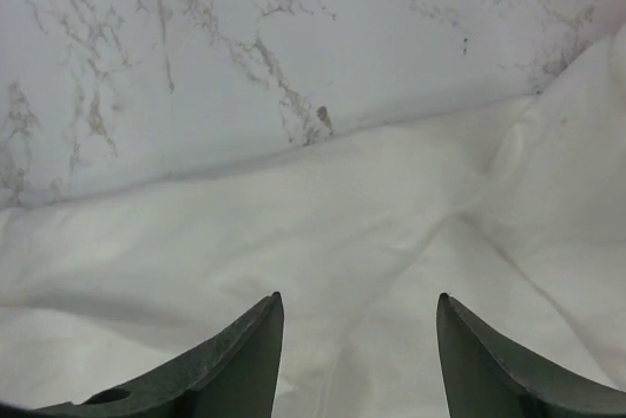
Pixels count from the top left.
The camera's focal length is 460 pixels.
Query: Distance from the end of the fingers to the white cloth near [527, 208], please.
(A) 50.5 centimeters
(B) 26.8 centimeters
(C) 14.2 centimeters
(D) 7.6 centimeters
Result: C
